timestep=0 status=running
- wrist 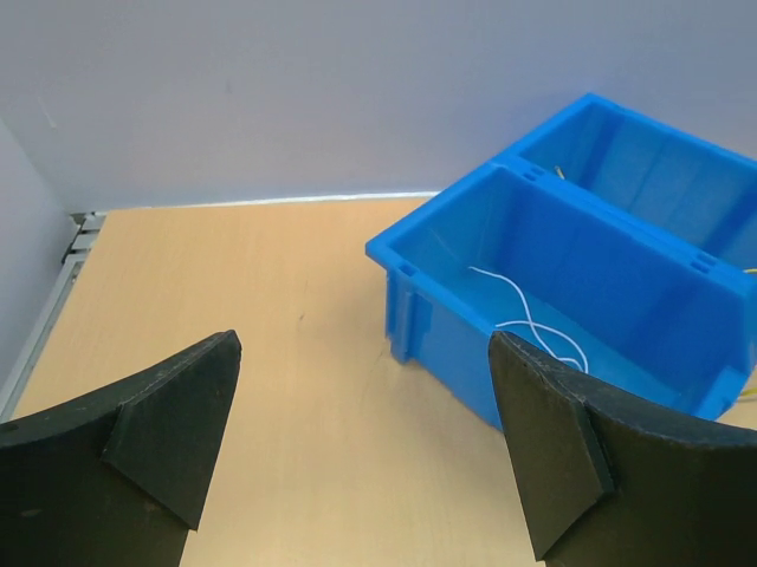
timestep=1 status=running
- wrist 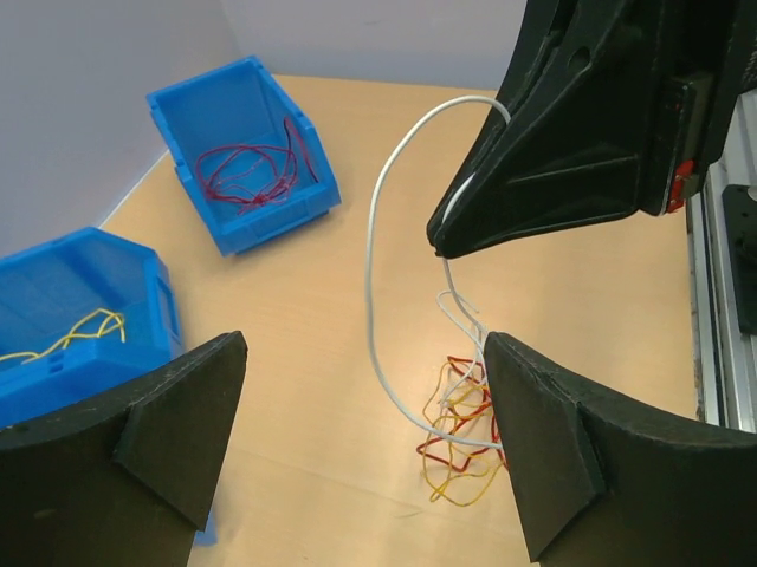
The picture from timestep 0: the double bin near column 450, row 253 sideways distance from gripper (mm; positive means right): 64
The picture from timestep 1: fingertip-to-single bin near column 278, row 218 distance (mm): 405
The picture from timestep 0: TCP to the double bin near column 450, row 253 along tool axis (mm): 189
